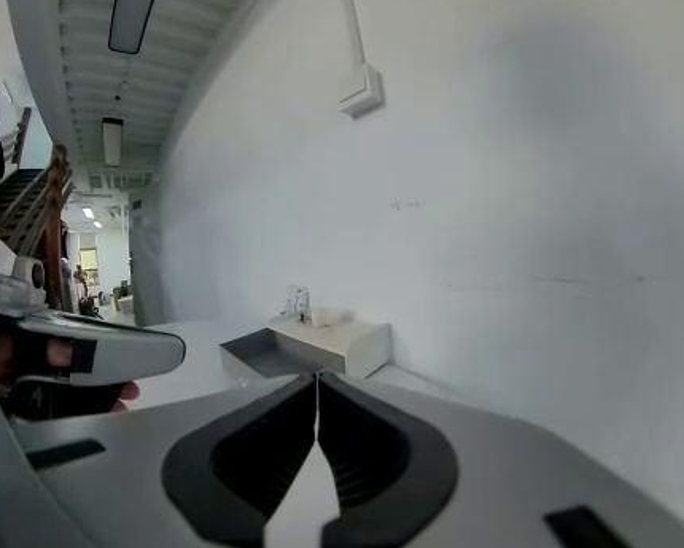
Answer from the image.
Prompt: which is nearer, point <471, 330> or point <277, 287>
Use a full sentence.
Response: Point <471, 330> and point <277, 287> differ in depth, and the closer of them is point <471, 330>.

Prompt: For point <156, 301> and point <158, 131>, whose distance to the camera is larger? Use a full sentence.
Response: From the camera's viewpoint, the farther of point <156, 301> and point <158, 131> is point <156, 301>.

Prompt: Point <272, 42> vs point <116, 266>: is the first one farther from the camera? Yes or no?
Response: No

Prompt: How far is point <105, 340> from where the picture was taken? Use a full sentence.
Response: Point <105, 340> sits 3.7 inches from the camera.

